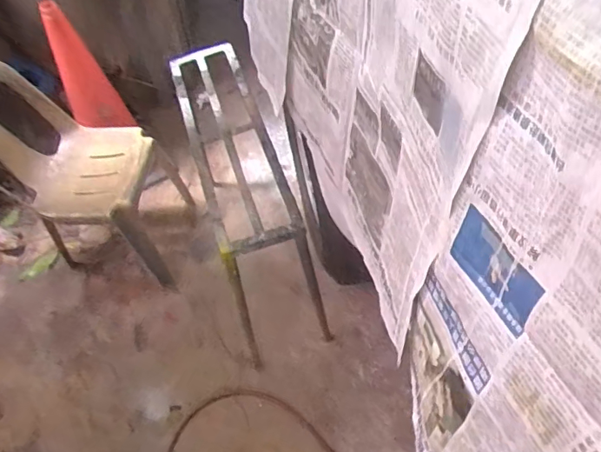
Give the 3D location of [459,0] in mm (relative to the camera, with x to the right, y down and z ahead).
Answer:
(122, -173, 387)

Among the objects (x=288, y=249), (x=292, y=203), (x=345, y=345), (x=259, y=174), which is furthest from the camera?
(x=259, y=174)

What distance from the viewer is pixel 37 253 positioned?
1931mm

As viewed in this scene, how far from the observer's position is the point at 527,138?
34.3cm

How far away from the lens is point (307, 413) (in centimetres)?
155.7

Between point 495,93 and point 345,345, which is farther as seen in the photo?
point 345,345

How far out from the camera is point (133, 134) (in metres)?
1.723

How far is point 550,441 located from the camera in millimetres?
367

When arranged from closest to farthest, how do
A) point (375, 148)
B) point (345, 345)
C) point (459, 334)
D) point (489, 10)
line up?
point (489, 10) < point (459, 334) < point (375, 148) < point (345, 345)

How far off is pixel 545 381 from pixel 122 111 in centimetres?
190.0

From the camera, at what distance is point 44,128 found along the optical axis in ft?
6.487

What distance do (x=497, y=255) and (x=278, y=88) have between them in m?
0.744

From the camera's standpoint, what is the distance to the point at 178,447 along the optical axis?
151.3 cm

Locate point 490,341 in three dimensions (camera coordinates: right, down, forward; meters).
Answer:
(0.157, 0.095, 0.418)

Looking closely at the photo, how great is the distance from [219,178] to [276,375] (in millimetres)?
905

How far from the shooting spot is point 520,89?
13.49 inches

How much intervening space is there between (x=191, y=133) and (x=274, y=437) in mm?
945

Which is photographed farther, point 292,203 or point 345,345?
point 345,345

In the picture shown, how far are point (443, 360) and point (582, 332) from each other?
0.200m

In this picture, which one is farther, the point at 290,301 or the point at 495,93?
the point at 290,301

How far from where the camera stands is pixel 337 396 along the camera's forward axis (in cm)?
156.9

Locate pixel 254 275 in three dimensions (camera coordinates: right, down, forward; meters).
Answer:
(-0.161, 0.174, 1.786)

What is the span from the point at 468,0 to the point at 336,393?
138.3cm
